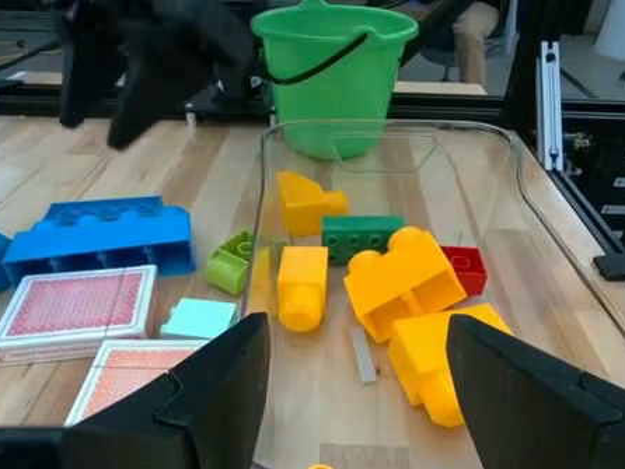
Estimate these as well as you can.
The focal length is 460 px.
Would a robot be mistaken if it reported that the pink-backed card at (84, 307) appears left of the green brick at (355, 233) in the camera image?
no
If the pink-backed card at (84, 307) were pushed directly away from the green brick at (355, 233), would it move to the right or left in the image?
left
